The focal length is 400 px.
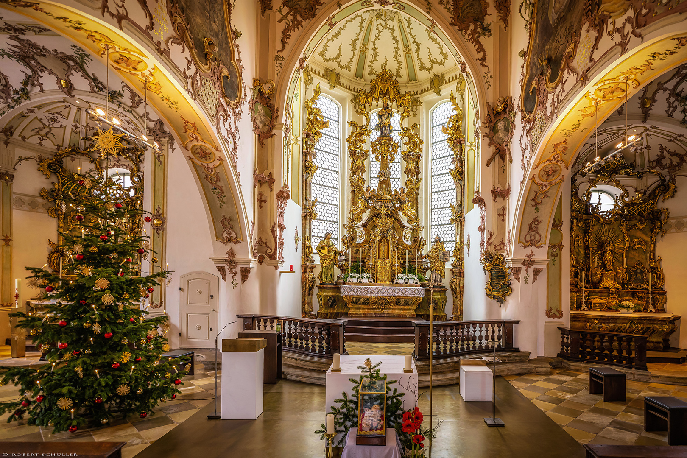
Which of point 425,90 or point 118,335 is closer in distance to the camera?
point 118,335

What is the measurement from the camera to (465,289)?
13.0 m

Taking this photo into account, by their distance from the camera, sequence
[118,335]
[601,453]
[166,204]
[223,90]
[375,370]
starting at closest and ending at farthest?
[601,453] < [375,370] < [118,335] < [223,90] < [166,204]

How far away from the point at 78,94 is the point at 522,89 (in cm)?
1164

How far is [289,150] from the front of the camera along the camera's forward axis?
12266mm

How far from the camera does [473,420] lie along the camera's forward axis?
6121mm

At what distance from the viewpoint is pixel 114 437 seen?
17.7ft

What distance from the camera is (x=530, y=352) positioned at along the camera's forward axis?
9812mm

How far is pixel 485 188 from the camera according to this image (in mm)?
10820

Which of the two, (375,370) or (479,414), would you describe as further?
(479,414)

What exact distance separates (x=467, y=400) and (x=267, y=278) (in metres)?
5.86

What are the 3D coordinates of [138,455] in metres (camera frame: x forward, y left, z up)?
(4.93, 2.54, -2.81)

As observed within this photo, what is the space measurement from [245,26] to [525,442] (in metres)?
10.4

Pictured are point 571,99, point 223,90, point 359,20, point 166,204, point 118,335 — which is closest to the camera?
point 118,335

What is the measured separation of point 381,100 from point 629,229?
9.89m

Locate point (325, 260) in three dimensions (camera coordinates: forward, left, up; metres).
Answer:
(14.35, 0.67, -1.13)

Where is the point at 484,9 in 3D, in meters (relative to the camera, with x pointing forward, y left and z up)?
(10.89, -3.89, 6.02)

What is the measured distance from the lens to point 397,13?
46.6 feet

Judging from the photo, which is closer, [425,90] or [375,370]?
[375,370]

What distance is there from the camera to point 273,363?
812 centimetres

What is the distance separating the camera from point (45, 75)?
10.4 meters

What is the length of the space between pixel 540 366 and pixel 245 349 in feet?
22.7

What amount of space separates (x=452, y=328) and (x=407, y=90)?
11.1 metres
